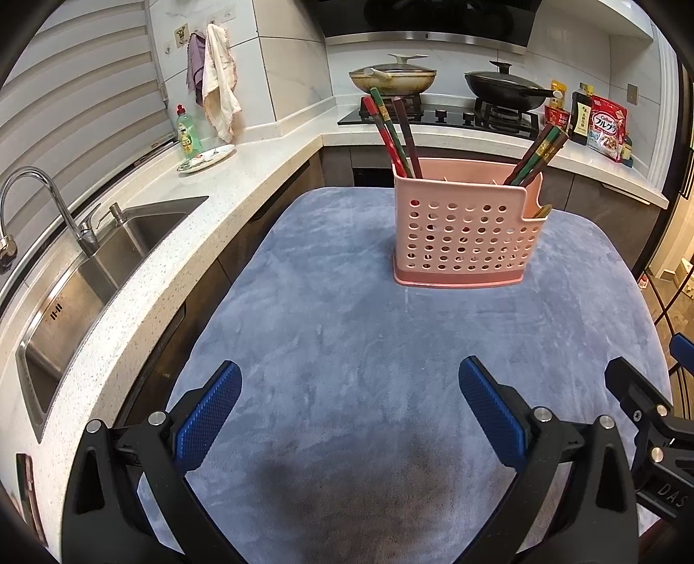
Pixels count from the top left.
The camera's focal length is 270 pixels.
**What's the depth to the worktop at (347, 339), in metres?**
About 0.288 metres

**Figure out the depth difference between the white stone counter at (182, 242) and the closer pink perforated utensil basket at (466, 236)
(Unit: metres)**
About 0.100 metres

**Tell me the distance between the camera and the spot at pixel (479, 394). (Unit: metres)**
About 0.088 metres

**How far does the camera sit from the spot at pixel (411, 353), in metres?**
About 0.267 metres

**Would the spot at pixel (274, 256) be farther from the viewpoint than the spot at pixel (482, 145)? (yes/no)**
No

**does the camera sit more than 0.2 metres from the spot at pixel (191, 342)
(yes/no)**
Yes

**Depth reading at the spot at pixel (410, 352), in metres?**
About 0.268 metres

